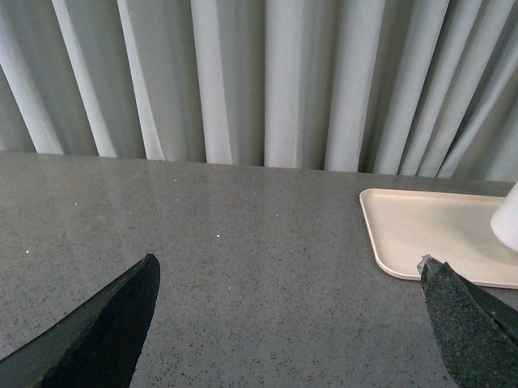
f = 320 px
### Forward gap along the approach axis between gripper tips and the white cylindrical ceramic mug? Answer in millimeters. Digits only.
250

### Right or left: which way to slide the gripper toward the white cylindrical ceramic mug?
right

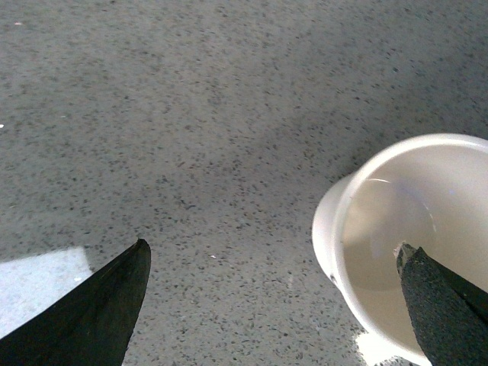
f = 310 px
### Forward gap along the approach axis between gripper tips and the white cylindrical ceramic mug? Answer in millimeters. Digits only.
93

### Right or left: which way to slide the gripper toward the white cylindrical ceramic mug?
right

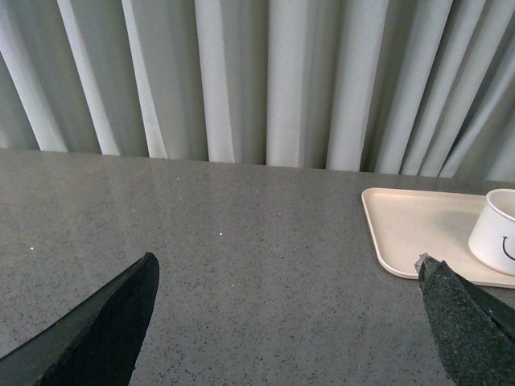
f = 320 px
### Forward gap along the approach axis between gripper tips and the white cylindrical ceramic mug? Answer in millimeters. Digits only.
253

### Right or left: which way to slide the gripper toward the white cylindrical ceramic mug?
right

